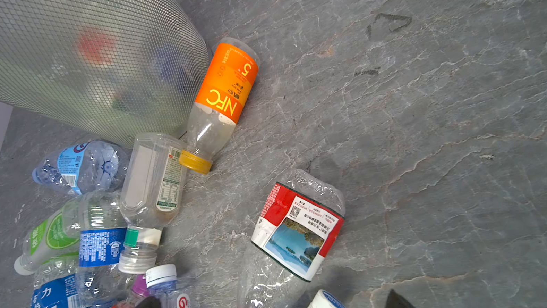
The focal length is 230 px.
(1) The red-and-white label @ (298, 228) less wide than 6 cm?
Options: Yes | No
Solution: No
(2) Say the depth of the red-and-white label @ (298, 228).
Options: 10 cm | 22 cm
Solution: 22 cm
